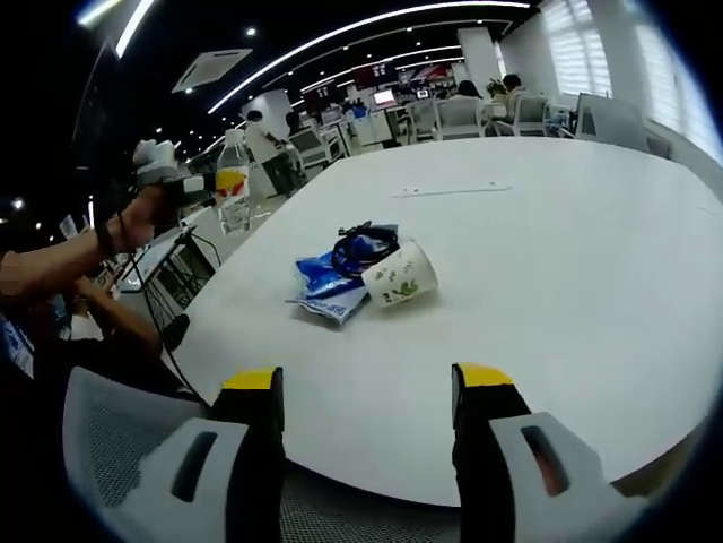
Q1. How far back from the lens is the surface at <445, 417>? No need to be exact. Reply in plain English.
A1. Close to 178 mm.

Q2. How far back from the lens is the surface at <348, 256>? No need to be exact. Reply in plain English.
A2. Close to 373 mm.

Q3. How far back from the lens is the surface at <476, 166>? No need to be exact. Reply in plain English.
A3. Close to 601 mm.

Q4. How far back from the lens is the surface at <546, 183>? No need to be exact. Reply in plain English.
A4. Close to 429 mm.

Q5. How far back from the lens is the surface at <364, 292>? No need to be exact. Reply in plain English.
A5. Close to 334 mm.

